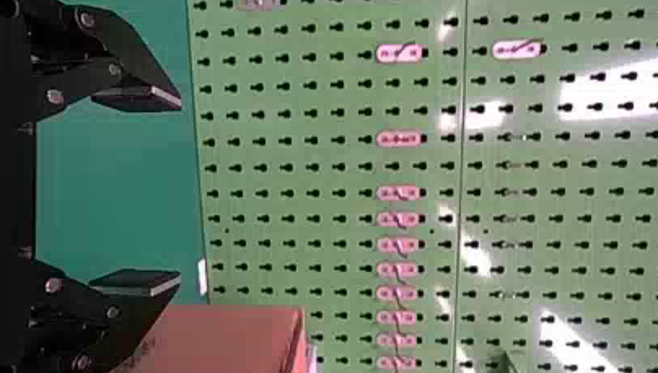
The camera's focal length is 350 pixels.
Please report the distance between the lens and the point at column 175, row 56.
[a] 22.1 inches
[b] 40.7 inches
[a] 22.1 inches
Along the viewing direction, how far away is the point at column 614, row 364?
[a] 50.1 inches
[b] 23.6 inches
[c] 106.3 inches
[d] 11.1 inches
[b] 23.6 inches
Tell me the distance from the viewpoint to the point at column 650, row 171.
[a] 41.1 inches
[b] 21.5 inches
[b] 21.5 inches
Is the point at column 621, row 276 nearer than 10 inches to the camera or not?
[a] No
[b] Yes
[a] No
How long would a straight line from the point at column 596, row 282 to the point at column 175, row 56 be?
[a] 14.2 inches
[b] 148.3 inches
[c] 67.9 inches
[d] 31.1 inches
[d] 31.1 inches
